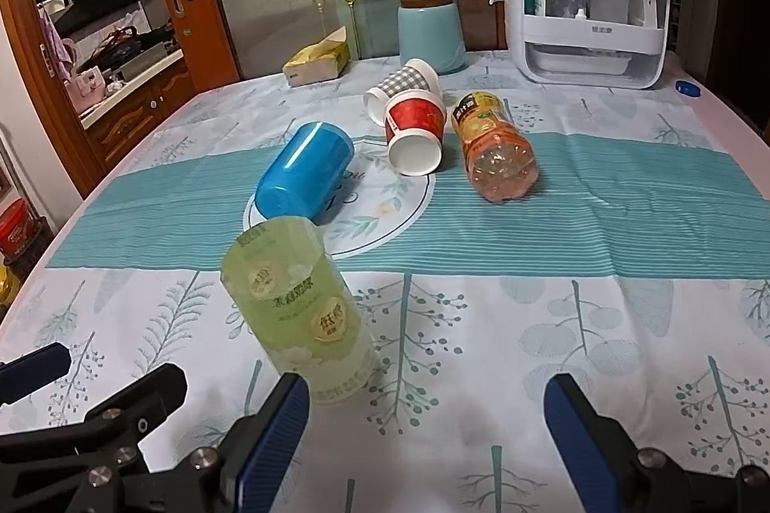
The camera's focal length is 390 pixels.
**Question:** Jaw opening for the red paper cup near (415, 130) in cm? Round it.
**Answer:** 6 cm

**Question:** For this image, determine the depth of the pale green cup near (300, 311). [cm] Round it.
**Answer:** 18 cm

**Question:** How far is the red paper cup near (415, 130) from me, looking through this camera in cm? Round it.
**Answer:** 35 cm

